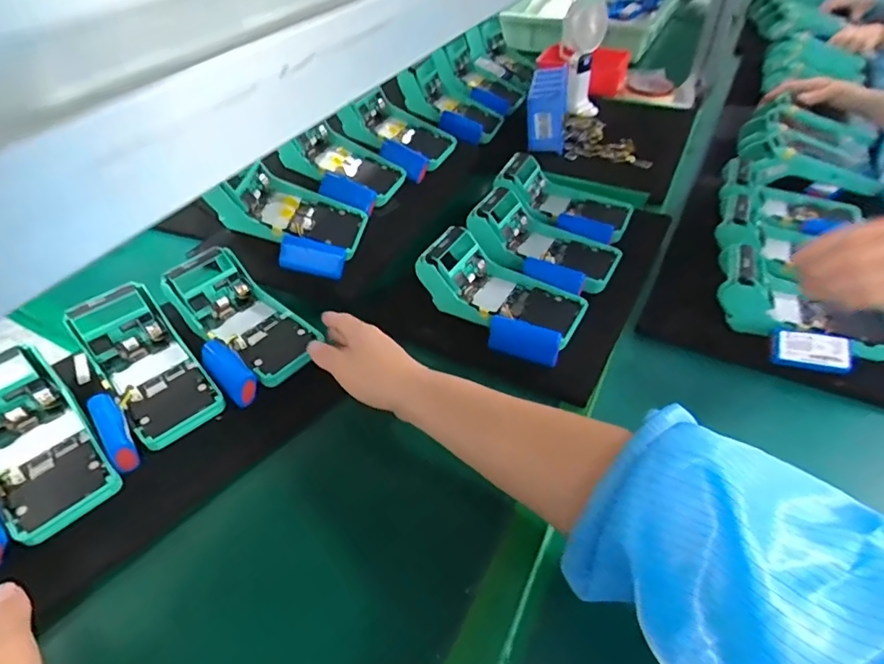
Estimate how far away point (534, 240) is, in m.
0.54
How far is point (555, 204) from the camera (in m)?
0.60
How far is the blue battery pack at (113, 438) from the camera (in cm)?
42.4
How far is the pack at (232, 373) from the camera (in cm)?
46.9
